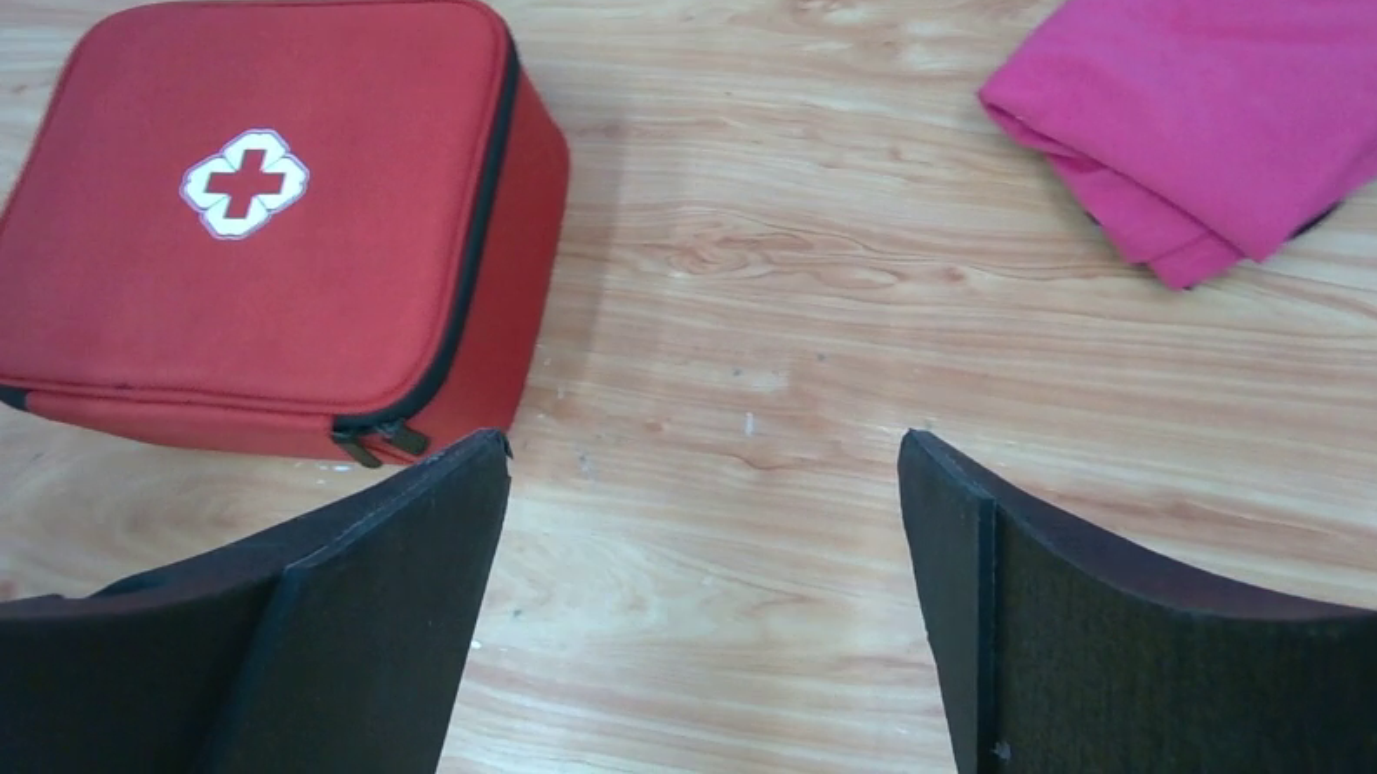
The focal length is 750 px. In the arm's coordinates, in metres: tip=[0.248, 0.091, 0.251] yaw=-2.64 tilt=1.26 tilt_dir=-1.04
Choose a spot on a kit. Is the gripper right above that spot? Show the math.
Kit: pixel (284, 209)
Going straight down, the gripper lands at: (769, 576)
Error right in the image ≈ -0.223 m
Error up in the image ≈ 0.161 m
Image right, in the arm's axes = (cos(yaw), sin(yaw)) = (cos(-2.64), sin(-2.64)) = (-0.877, -0.481)
Image up, in the arm's axes = (-sin(yaw), cos(yaw)) = (0.481, -0.877)
Move = error right × image right + error up × image up = -0.223 × (-0.877, -0.481) + 0.161 × (0.481, -0.877) = (0.273, -0.034) m
Goal = tip + move = (0.248, 0.091) + (0.273, -0.034) = (0.521, 0.057) m
Length of the move = √(0.273² + (-0.034)²) = 0.275 m
Lined up (within 0.02 m)? 0.275 ≥ 0.02, so no
